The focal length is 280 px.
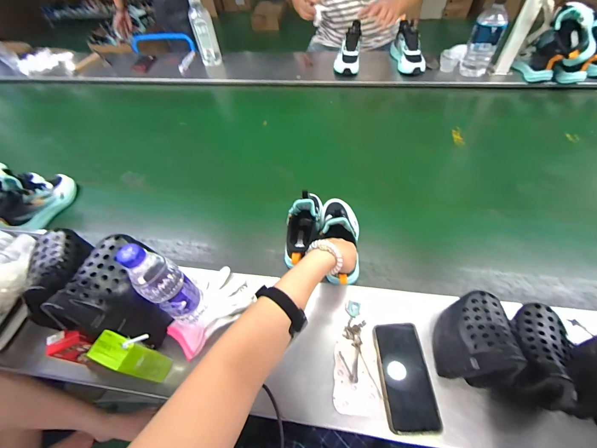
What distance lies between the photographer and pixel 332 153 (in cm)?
104.0

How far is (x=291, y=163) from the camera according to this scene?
1003 mm

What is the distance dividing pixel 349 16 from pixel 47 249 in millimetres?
1340

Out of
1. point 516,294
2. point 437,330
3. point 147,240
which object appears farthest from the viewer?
point 147,240

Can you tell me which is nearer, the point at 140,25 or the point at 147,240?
the point at 147,240

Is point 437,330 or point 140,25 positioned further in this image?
point 140,25

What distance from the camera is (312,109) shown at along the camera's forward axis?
964 mm

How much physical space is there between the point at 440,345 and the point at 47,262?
0.651 m

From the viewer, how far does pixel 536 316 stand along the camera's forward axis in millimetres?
418

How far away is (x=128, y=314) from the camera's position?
434 millimetres

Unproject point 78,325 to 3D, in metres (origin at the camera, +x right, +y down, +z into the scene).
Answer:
(-0.333, 0.154, 0.420)

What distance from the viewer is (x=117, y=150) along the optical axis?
33.01 inches

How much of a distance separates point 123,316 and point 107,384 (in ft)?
0.641

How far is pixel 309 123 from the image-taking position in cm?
98.3

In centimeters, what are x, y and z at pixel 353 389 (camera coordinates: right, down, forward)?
(8.9, 26.7, 44.9)

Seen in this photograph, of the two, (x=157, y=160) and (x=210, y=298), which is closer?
(x=210, y=298)

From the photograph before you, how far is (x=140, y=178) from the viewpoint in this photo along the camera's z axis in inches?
32.27

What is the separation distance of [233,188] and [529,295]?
31.51 inches

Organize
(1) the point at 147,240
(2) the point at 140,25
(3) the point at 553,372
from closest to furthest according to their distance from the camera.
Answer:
(3) the point at 553,372 < (1) the point at 147,240 < (2) the point at 140,25

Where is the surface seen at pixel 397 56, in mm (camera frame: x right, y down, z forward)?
(359, -607, 1003)

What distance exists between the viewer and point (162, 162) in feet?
2.763

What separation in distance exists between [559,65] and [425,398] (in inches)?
41.44
